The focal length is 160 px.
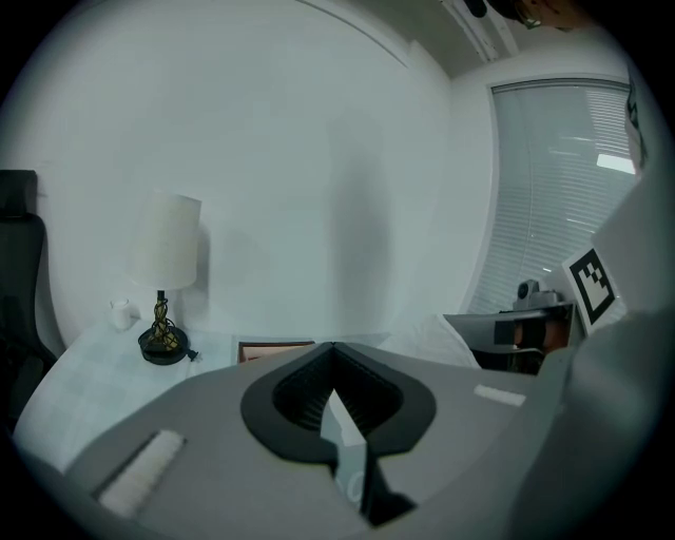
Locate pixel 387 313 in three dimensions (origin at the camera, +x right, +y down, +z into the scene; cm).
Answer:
(26.2, 23.0, 77.8)

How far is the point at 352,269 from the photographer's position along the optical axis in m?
0.59

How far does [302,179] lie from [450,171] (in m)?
0.78

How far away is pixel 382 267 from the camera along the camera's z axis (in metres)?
0.66

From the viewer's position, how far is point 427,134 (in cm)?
57.8

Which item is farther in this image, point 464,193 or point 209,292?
point 464,193

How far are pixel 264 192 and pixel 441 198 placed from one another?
0.81 metres

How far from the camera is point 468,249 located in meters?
0.56

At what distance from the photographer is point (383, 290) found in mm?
706

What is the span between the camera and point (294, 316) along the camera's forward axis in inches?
20.92

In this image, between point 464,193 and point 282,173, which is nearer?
point 282,173

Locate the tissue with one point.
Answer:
(435, 343)

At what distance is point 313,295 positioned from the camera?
1.784 ft

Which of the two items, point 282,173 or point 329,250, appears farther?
point 329,250

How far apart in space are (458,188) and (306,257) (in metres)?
0.79

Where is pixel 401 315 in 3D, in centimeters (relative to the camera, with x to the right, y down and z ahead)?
(35.0, 25.5, 80.7)

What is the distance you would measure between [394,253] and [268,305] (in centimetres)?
54.3

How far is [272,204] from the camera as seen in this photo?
1.321 feet
